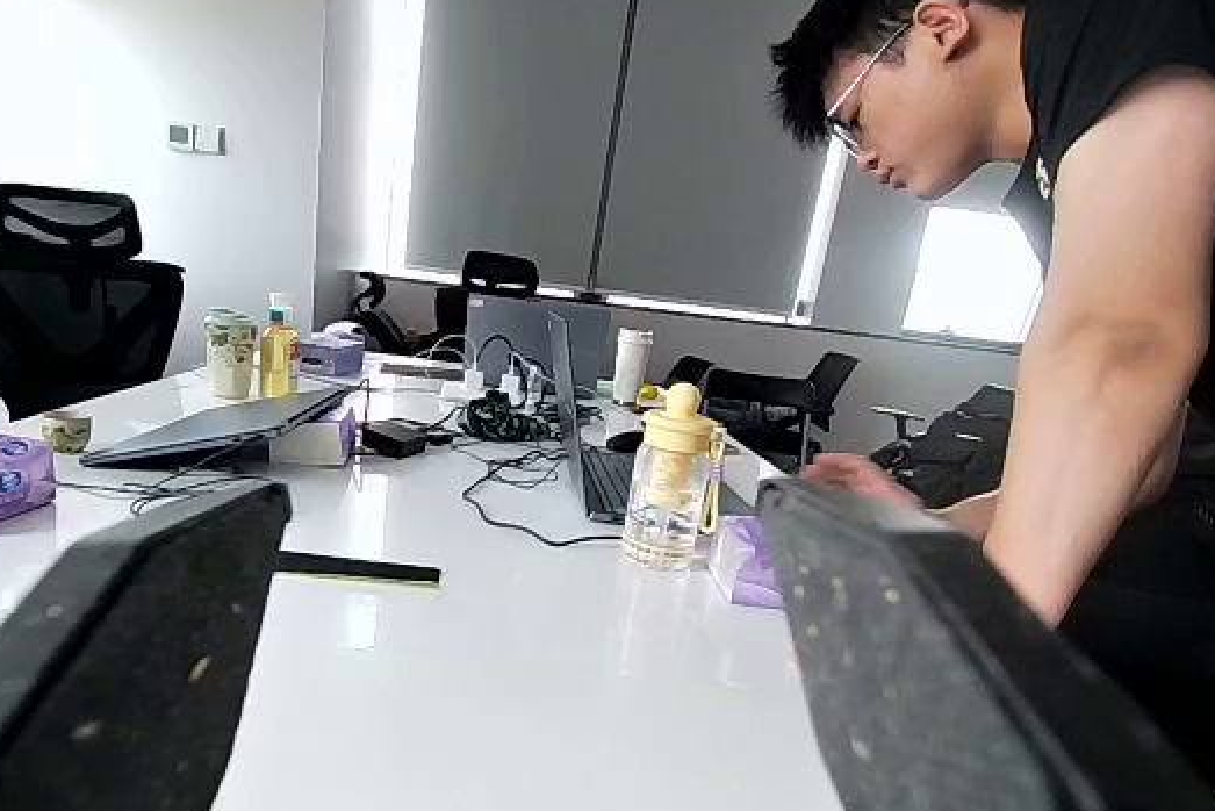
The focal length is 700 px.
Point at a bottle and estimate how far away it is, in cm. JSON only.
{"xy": [670, 475], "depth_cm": 70.1}
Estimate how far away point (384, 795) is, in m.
0.37
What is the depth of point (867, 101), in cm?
76.0
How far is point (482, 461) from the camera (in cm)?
101.7
